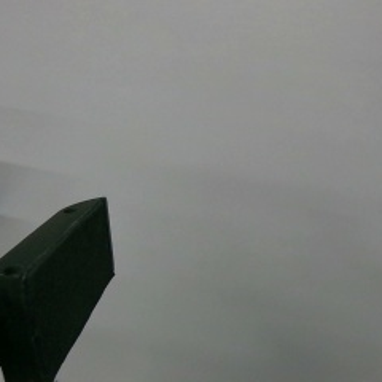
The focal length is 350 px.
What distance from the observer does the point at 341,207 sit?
0.171 metres

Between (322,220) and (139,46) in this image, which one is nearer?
(322,220)

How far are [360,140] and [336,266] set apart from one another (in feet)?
0.300

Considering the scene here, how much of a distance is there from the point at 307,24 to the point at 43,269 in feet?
1.016

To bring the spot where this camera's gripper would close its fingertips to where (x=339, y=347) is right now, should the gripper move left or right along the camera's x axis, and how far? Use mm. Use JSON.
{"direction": "right", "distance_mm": 37}

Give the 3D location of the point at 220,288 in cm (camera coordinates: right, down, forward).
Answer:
(1.3, 4.1, 14.6)

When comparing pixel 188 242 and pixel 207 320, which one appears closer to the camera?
pixel 207 320

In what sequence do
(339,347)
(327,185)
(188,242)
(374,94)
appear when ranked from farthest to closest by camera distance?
(374,94), (327,185), (188,242), (339,347)

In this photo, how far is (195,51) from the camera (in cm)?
26.3

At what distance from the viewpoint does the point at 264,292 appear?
0.144 m

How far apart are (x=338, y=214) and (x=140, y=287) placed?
0.101 m

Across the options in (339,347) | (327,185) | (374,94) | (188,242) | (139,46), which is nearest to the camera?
(339,347)

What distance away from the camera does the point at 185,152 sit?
0.196m

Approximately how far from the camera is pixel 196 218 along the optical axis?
0.551ft

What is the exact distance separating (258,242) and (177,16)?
8.99 inches

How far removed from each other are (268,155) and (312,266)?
0.232 ft

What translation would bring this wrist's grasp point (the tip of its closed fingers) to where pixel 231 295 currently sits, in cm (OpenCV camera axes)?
(-0.4, 3.7, 3.3)

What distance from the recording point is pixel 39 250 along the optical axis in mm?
68

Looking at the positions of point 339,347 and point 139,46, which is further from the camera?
point 139,46

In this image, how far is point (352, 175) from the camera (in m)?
0.184

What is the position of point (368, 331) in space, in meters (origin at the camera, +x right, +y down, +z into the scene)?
(0.072, 0.057, 0.132)

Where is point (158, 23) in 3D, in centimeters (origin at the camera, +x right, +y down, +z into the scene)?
(-2.7, -14.0, 29.1)

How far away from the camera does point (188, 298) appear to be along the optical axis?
0.143 metres

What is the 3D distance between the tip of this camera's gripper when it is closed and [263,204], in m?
0.064

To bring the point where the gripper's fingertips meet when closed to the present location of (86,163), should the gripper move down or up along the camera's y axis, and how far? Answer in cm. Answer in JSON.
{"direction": "up", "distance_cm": 2.1}

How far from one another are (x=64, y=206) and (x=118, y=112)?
73 mm

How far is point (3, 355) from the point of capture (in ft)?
0.210
